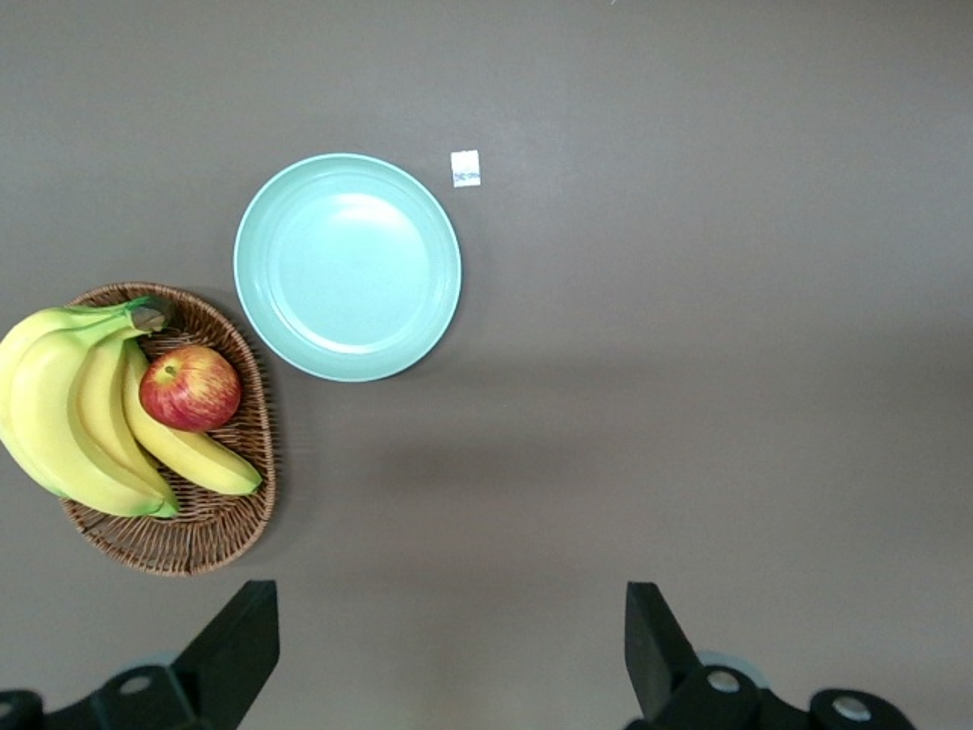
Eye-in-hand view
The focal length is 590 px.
**Question:** the plate seen at x=345, y=254, width
Round it. Reply in plain English.
**Answer:** The real-world width of the plate seen at x=345, y=254 is close to 8 inches.

